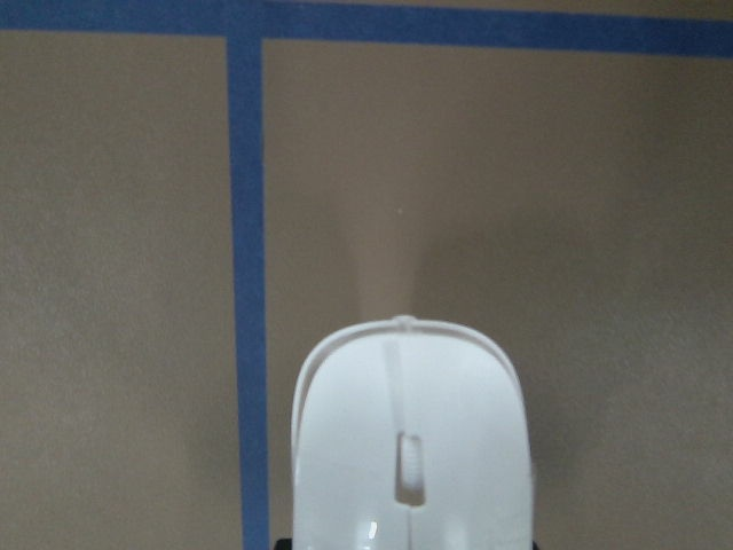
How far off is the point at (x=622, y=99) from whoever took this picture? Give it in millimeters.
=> 153 millimeters
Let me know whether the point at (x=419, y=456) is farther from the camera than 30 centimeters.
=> No
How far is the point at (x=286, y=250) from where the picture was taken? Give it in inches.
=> 6.5 inches
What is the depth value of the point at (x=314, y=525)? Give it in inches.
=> 5.7 inches
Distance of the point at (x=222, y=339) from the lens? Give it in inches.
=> 6.9 inches
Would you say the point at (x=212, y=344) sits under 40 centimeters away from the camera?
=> Yes
